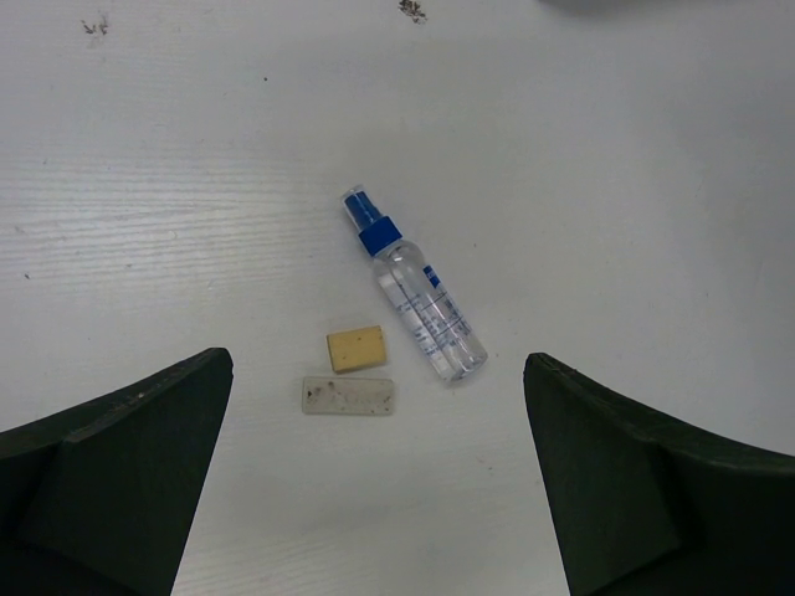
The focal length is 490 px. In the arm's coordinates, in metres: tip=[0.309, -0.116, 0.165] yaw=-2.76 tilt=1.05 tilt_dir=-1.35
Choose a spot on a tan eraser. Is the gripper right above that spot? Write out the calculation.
Tan eraser: pixel (357, 348)
Going straight down, the gripper lands at: (317, 369)
Gap right in the picture ≈ 0.021 m
Gap up in the picture ≈ 0.013 m
Picture right, in the arm's axes = (cos(yaw), sin(yaw)) = (cos(-2.76), sin(-2.76)) = (-0.928, -0.372)
Picture up, in the arm's axes = (-sin(yaw), cos(yaw)) = (0.372, -0.928)
Move = gap right * picture right + gap up * picture up = 0.021 * (-0.928, -0.372) + 0.013 * (0.372, -0.928) = (-0.015, -0.020) m
New position = tip + move = (0.309, -0.116) + (-0.015, -0.020) = (0.294, -0.136) m
Length of the move = sqrt((-0.015)^2 + (-0.020)^2) = 0.025 m
Lined up (within 0.02 m)? 0.025 >= 0.02, so no
